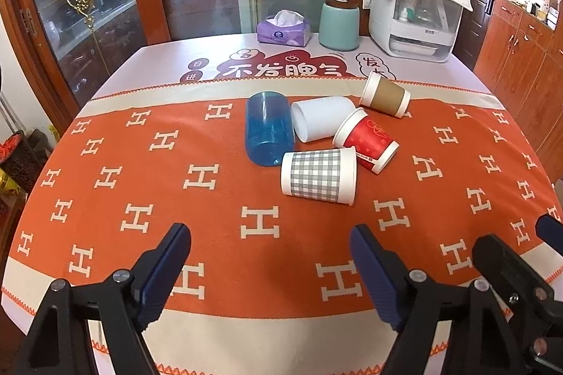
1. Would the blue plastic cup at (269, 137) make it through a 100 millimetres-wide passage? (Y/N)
Y.
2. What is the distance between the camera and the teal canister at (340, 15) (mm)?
538 millimetres.
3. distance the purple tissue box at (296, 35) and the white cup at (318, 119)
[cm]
38.1 centimetres.
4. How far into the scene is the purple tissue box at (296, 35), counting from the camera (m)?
0.608 metres.
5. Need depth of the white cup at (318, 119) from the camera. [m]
0.351 metres.
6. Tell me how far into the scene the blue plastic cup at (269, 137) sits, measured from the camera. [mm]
324 millimetres.
